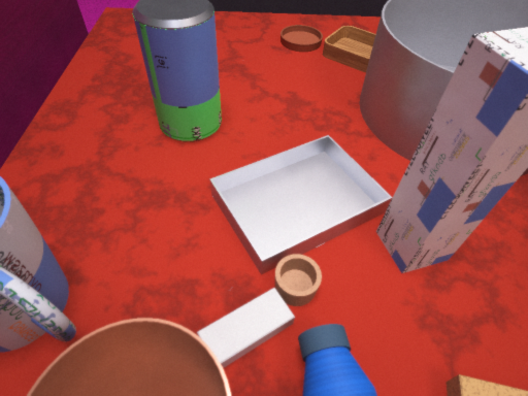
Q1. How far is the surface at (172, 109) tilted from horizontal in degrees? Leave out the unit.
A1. 90

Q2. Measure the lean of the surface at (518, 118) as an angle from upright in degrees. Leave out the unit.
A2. 0

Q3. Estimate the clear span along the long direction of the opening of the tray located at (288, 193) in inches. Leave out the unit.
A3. 4.8

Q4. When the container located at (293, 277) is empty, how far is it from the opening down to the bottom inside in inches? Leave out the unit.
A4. 0.6

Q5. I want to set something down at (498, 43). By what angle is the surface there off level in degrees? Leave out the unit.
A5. 2

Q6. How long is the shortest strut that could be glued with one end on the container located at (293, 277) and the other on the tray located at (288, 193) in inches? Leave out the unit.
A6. 0.2

